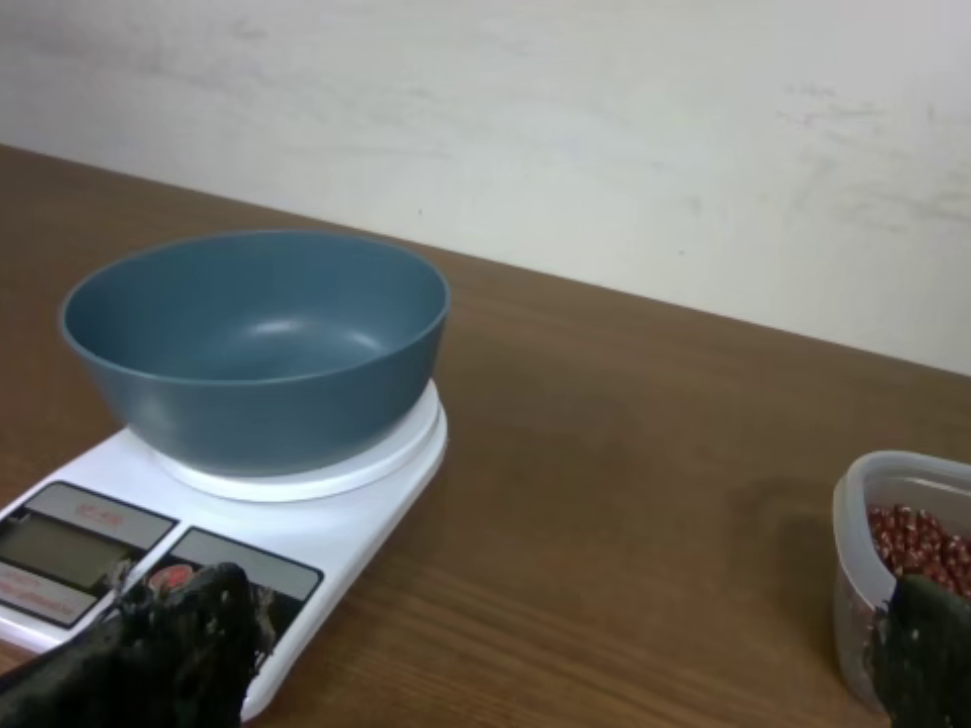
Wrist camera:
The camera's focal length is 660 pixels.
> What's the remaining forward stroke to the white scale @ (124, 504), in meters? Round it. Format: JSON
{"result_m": 0.17}
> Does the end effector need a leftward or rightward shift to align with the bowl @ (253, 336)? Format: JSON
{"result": "left"}
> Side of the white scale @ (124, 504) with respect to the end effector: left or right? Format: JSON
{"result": "left"}
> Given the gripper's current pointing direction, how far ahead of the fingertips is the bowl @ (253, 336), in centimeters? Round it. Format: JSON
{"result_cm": 28}
